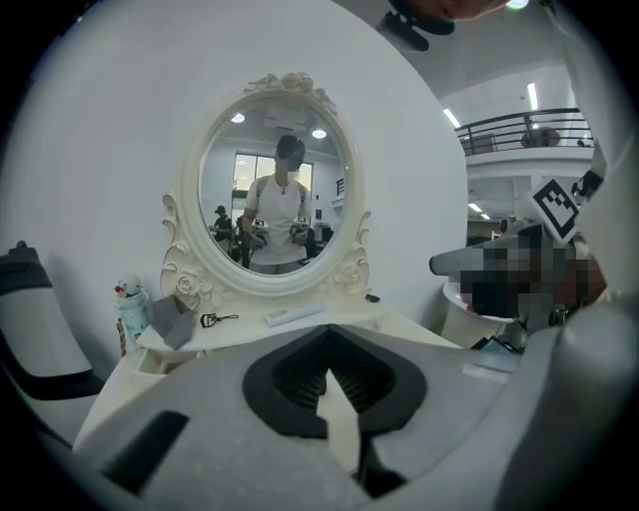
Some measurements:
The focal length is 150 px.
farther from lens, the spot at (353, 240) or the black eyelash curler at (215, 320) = spot at (353, 240)
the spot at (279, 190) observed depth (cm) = 42.9
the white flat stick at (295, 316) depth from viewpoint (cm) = 38.9
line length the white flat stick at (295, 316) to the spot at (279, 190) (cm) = 37.2
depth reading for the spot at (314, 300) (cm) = 47.6
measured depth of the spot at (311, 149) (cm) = 44.2
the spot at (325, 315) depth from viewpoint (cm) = 42.4
